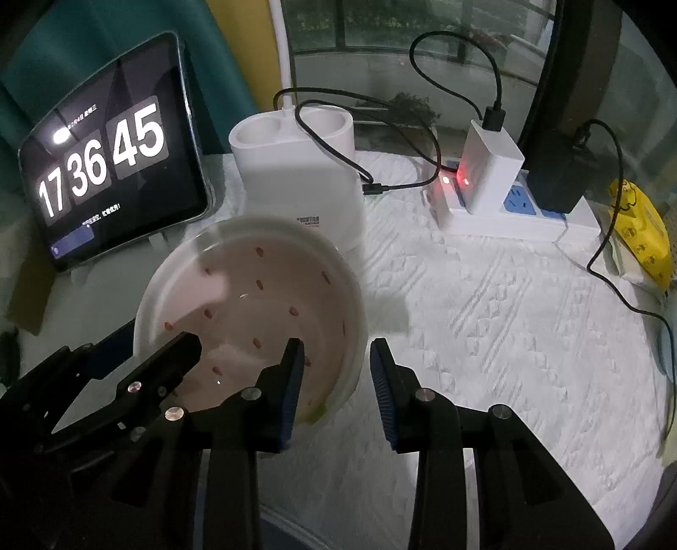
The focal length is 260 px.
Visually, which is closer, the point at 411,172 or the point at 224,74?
the point at 224,74

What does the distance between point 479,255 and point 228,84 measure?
24.7 centimetres

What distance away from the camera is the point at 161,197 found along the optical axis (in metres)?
0.18

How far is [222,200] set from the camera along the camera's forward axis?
21.9 centimetres

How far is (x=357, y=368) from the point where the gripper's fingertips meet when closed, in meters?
0.03

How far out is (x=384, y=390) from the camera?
3.51 inches

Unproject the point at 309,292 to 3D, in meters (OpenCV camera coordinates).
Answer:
(-0.015, 0.009, 0.151)

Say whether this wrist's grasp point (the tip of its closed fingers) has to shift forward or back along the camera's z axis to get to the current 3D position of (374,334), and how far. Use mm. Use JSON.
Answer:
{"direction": "forward", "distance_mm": 31}

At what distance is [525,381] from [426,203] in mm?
162

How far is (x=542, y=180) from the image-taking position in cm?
15.7

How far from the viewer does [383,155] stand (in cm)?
22.9

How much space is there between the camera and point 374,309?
168mm

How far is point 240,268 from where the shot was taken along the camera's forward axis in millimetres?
154

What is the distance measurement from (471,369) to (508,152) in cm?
14.0

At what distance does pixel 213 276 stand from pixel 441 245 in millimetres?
163

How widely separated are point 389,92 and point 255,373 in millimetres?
361

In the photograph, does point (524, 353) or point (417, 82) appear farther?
point (417, 82)

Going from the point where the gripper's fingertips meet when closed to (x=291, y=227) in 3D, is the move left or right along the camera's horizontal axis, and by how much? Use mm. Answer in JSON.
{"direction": "left", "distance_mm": 24}

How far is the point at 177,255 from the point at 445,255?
18.1 centimetres

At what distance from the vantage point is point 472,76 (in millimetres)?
236

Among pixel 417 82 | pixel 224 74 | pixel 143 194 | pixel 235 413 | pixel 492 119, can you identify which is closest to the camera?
pixel 235 413

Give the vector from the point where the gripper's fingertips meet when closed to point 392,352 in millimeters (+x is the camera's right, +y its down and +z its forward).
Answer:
(34, 11, 25)

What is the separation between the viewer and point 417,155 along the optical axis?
0.744 feet

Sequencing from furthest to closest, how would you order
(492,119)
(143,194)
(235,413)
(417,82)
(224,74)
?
(417,82) → (143,194) → (224,74) → (492,119) → (235,413)

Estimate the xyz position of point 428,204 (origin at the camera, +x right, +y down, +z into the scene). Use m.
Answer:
(0.079, -0.061, 0.205)

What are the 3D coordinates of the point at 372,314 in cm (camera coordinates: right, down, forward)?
(2.5, 2.4, 16.6)

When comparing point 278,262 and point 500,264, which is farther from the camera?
point 500,264
